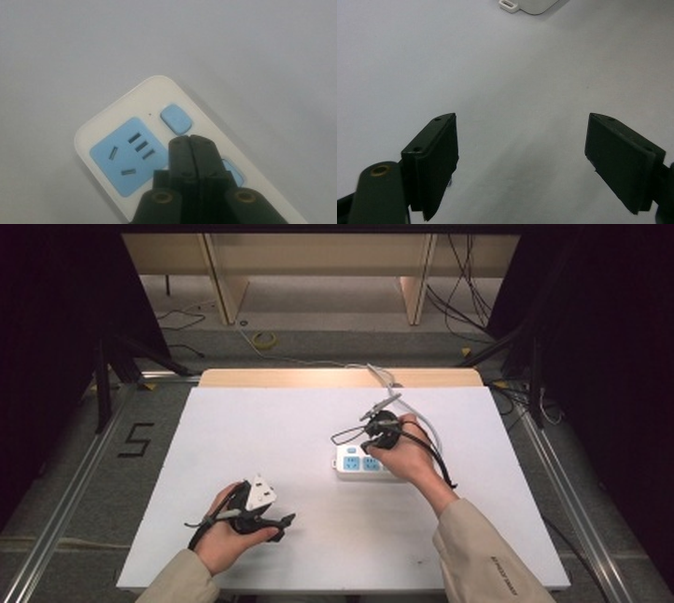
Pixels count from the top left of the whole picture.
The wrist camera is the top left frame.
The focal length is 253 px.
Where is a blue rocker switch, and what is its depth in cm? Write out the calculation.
Pixel: (177, 119)
Edges: (165, 108), (188, 130)
Span in pixels = √((188 − 165)² + (130 − 108)²) = 32 px
Real span ≈ 1.8 cm
Depth = focal length × real span / span in pixels = 253 × 1.8 / 32 = 14.2 cm
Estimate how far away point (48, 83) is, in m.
0.181
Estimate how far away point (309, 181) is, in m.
0.165
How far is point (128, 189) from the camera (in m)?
0.133
